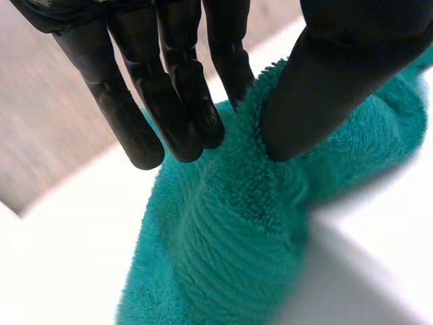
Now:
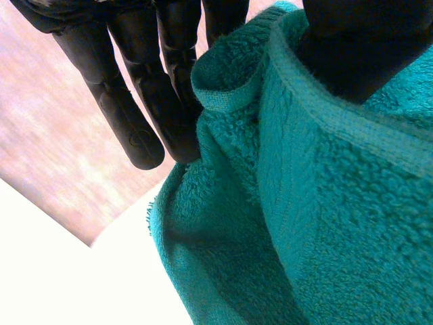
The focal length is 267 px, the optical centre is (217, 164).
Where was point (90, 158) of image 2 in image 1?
[24, 114]
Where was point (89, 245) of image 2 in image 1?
[19, 213]
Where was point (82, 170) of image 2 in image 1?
[14, 127]
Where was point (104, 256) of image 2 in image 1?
[31, 224]
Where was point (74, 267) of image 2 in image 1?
out of view
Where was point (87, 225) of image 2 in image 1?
[19, 190]
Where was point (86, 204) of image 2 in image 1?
[18, 166]
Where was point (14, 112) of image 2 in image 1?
out of view
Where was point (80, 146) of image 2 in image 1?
[12, 99]
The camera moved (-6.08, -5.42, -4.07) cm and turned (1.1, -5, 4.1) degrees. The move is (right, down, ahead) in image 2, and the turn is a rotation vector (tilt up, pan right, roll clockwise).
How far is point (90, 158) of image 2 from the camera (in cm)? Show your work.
In image 1: (24, 114)
Lens distortion: small
With the camera's turn undone = (24, 114) rotated by (-1.1, 5, -4.1) degrees = (55, 134)
Shift in x = 55 − 90 = -35 px
Pixels from centre = 55 − 217 = -162 px
Depth = (focal length × move right − pixels from centre × move ahead) / shift = (267 × (-6.08) − (-162) × (-4.07)) / (-35) = (-1623.36 − 659.34) / (-35) = -2282.7 / (-35) = 65.2 cm
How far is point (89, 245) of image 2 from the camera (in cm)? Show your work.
In image 1: (19, 213)
Lens distortion: small
With the camera's turn undone = (19, 213) rotated by (-1.1, 5, -4.1) degrees = (56, 228)
Shift in x = 56 − 89 = -33 px
Pixels from centre = 56 − 217 = -161 px
Depth = (focal length × move right − pixels from centre × move ahead) / shift = (267 × (-6.08) − (-161) × (-4.07)) / (-33) = (-1623.36 − 655.27) / (-33) = -2278.63 / (-33) = 69.0 cm
